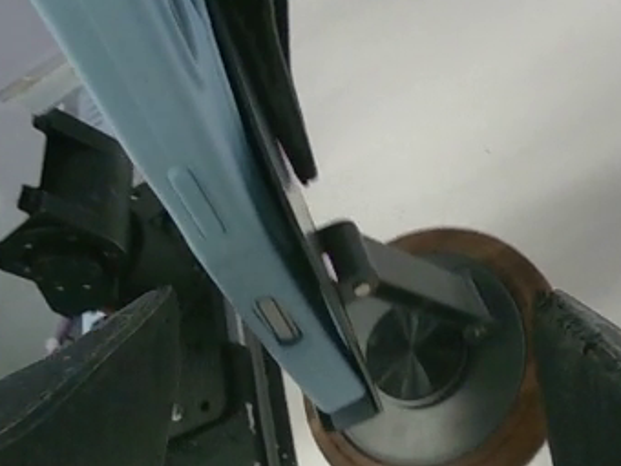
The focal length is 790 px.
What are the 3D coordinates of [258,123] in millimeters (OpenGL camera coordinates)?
(-10, 22, -160)

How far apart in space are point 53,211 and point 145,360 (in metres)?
0.291

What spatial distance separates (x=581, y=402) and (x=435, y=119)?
14.92 inches

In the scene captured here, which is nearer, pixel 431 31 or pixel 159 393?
pixel 159 393

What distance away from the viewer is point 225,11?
164mm

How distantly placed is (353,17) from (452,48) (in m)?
0.092

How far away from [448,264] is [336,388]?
0.092 meters

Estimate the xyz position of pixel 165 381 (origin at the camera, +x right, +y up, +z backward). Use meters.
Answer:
(-0.025, -0.025, -0.138)

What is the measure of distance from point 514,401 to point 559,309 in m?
0.117

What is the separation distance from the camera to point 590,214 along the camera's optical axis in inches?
15.56

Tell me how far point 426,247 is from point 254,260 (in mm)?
139

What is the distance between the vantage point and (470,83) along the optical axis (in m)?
0.473

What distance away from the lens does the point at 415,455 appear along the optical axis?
240 millimetres

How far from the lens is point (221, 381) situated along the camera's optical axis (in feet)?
1.527

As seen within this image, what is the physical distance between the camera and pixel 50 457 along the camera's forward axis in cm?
8.8

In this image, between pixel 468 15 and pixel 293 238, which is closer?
pixel 293 238

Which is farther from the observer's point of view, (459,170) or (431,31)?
(431,31)

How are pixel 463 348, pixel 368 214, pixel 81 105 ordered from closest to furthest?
1. pixel 463 348
2. pixel 368 214
3. pixel 81 105

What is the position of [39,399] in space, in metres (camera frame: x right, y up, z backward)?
(-0.031, -0.019, -0.094)

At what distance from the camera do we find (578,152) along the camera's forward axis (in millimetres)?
414

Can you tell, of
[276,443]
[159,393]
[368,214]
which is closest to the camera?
[159,393]

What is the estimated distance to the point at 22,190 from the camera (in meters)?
0.391

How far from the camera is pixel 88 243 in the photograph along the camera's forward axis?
413 millimetres
